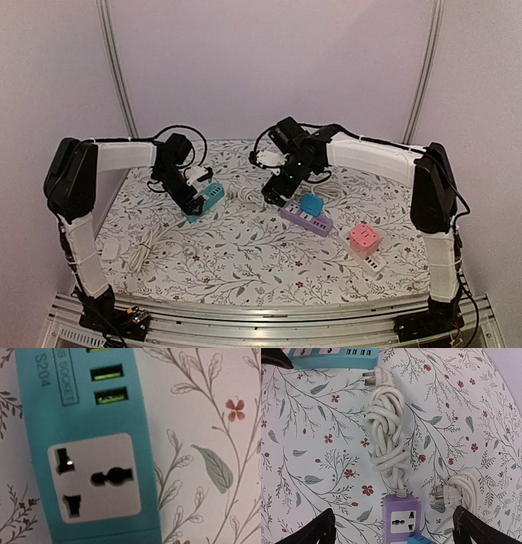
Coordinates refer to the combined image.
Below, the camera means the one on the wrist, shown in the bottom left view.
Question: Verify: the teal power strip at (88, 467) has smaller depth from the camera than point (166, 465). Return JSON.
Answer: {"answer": true}

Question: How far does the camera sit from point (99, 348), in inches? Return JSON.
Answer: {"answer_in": 3.3}

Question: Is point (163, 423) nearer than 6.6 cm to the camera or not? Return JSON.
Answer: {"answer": false}

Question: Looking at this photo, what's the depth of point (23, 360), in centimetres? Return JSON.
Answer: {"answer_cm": 8.1}

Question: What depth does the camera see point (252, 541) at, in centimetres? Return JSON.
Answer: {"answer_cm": 12.9}

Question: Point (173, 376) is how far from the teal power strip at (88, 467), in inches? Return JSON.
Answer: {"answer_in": 2.7}

